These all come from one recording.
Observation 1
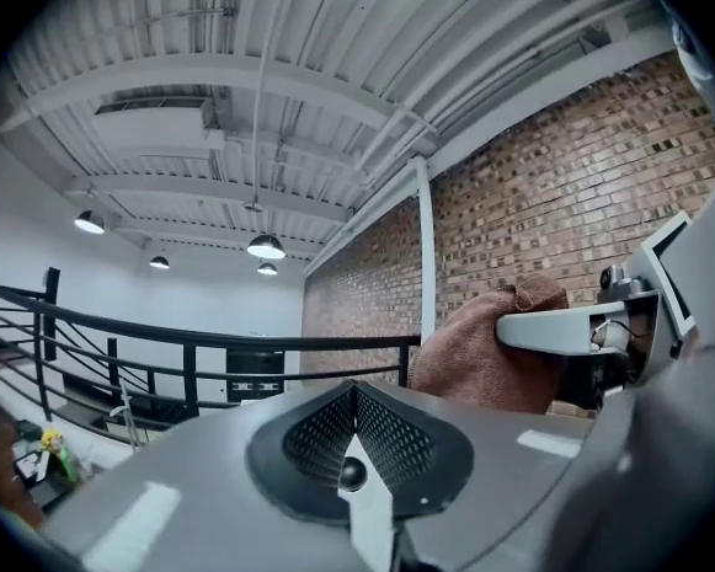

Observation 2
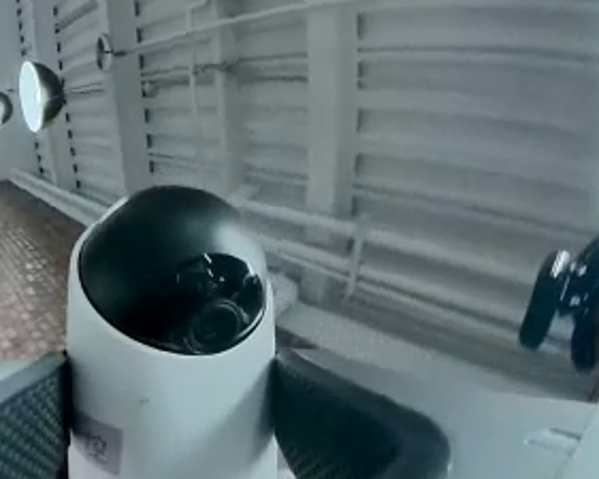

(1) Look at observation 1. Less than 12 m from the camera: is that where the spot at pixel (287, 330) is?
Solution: Yes
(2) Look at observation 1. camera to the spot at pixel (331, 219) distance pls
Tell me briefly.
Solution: Its depth is about 2.99 m.
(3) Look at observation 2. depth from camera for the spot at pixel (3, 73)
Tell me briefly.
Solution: It's roughly 3.34 m from the lens.
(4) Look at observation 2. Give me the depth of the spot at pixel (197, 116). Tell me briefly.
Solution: Depth: 2.21 m.
